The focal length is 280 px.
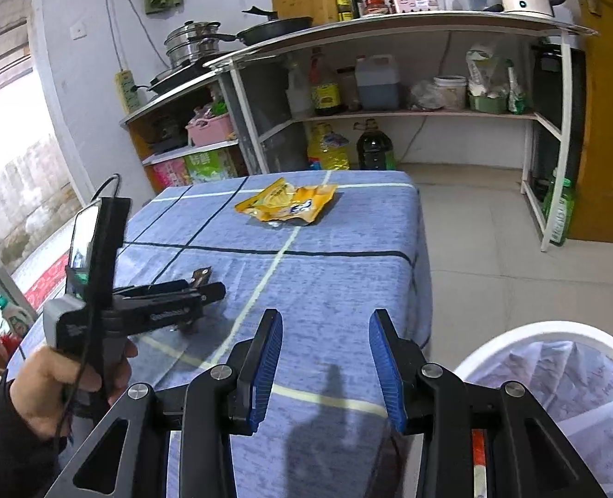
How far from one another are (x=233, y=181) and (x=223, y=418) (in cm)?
52.6

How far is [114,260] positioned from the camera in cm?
16.9

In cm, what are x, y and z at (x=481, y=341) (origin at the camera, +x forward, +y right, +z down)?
(57.0, 42.3, 22.8)

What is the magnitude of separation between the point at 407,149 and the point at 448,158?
186 millimetres

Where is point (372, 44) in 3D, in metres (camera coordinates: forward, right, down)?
(0.880, 0.247, -0.802)

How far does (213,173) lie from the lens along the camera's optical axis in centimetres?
117.3

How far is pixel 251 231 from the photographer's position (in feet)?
1.254

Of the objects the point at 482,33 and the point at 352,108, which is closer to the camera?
the point at 482,33

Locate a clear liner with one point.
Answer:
[563, 380]

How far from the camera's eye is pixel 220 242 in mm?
380

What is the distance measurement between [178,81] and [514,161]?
143.3 cm

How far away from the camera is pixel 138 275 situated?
36.8cm

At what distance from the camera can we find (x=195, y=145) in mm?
1072

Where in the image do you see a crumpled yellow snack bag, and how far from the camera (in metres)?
(288, 205), 0.406 metres

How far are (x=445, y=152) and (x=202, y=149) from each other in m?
1.023

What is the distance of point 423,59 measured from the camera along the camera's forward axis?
0.870 metres

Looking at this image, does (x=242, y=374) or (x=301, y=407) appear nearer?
(x=242, y=374)

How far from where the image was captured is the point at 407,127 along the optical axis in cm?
108.1

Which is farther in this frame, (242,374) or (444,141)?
(444,141)
